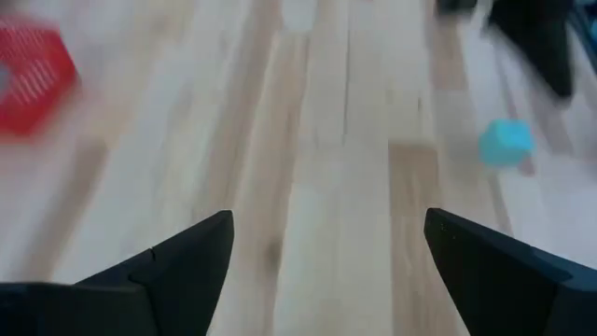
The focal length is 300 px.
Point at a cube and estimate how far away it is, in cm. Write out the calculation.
Pixel: (506, 143)
Opposite edges: (505, 119), (505, 166)
Apparent size = 166 − 119 = 47 px
Real size ≈ 4.3 cm
Distance = focal length × real size ÷ apparent size = 300 × 4.3 ÷ 47 = 27.4 cm
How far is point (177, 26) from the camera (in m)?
0.367
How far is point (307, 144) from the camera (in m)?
0.291
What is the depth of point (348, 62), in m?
0.341
